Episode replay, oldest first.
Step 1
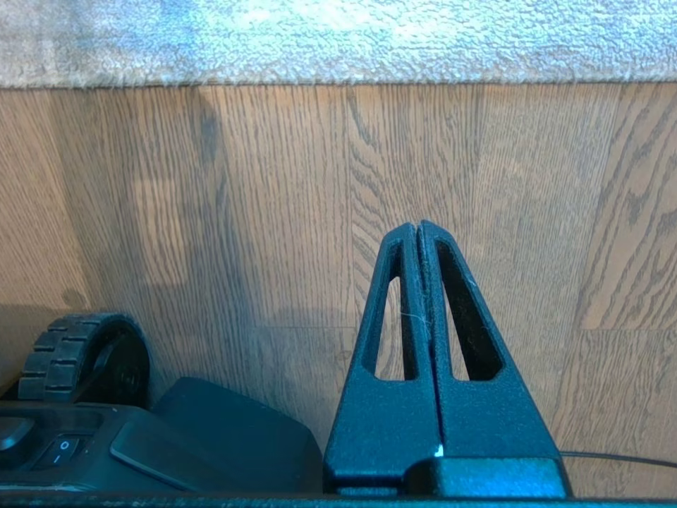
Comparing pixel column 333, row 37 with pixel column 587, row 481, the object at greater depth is pixel column 587, row 481.
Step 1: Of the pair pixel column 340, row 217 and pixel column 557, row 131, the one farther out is pixel column 340, row 217.
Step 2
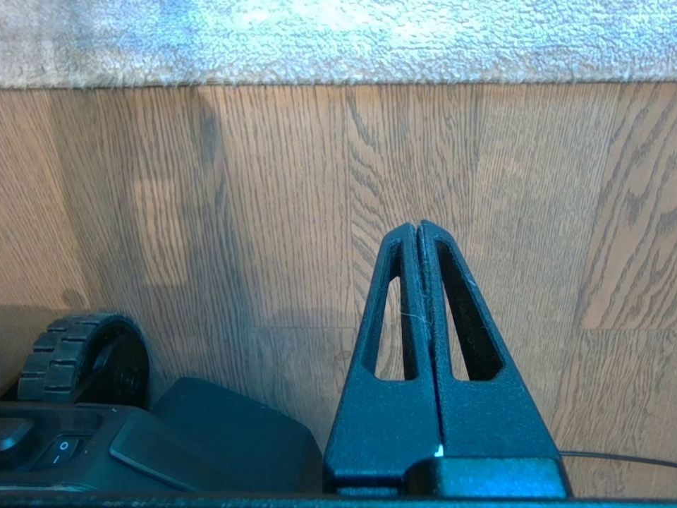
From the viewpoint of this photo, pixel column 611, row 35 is 0.365 metres away.
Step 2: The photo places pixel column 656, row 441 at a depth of 0.548 metres.
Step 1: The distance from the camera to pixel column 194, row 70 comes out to 0.422 metres.
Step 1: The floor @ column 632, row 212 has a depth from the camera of 0.430 metres.
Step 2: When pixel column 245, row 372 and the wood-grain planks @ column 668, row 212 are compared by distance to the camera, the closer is the wood-grain planks @ column 668, row 212.
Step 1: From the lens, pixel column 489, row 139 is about 0.419 metres away.
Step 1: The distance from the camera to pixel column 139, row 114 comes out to 0.454 metres.
